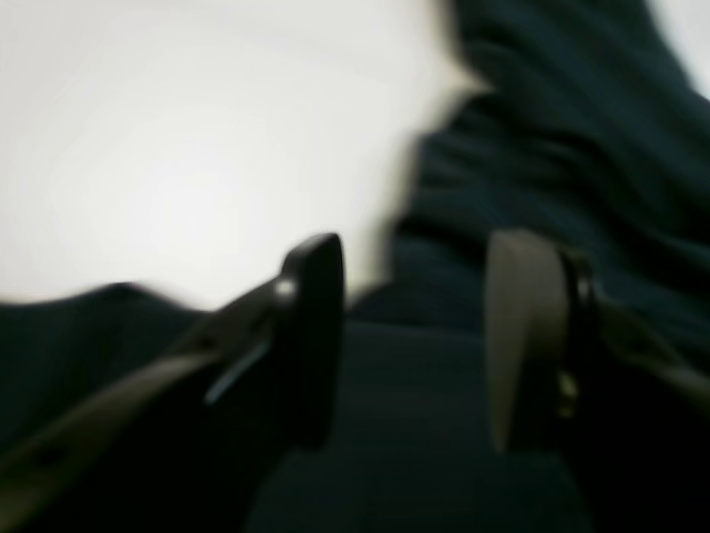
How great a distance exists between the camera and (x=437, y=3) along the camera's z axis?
29.2cm

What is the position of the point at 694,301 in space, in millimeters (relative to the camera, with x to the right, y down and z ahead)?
(156, 16, 218)

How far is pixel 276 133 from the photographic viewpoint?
0.26 meters

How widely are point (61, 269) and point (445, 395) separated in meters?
0.17

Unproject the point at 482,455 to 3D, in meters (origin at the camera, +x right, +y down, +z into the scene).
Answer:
(0.050, 0.073, 0.191)

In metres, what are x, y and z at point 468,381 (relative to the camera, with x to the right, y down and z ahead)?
(0.046, 0.046, 0.200)

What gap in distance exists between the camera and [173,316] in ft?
0.72

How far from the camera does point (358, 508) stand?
192mm

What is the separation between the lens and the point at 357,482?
191 mm

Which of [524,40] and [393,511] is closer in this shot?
[393,511]

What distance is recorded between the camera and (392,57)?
27.7 cm

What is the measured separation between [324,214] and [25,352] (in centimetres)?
13.0

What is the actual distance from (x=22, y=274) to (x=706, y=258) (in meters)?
0.30

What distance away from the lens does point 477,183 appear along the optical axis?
0.821ft

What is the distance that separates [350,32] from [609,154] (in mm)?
148

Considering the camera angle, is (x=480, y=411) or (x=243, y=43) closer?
(x=480, y=411)

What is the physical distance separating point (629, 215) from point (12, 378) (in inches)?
10.57

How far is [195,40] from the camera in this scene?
0.27 meters

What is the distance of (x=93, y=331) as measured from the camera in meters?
0.22

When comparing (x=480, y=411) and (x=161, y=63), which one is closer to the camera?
(x=480, y=411)

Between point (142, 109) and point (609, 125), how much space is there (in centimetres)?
23.0
